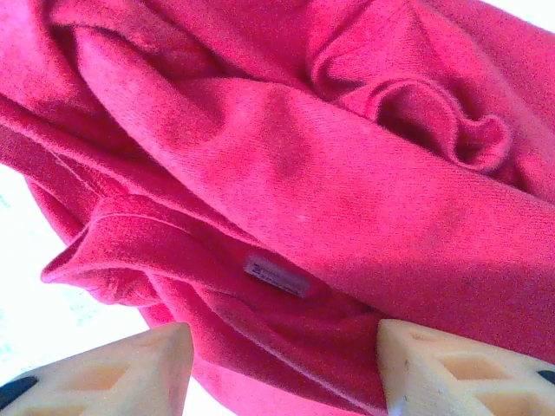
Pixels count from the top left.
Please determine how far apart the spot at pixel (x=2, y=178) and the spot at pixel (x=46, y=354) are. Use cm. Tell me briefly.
I get 22.2 cm.
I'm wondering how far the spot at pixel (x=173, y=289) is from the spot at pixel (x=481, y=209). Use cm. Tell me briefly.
About 8.3 cm, straight-line.
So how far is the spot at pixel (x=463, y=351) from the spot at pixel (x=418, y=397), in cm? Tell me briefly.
About 1.4 cm apart.
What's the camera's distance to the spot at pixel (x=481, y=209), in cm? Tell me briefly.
It's roughly 8.0 cm from the lens.
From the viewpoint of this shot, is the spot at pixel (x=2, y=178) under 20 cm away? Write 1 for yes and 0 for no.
0
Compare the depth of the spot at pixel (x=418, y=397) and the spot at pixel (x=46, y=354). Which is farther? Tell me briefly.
I think the spot at pixel (x=46, y=354).
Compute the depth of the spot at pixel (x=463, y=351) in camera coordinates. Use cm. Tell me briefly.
Roughly 7.1 cm from the viewpoint.
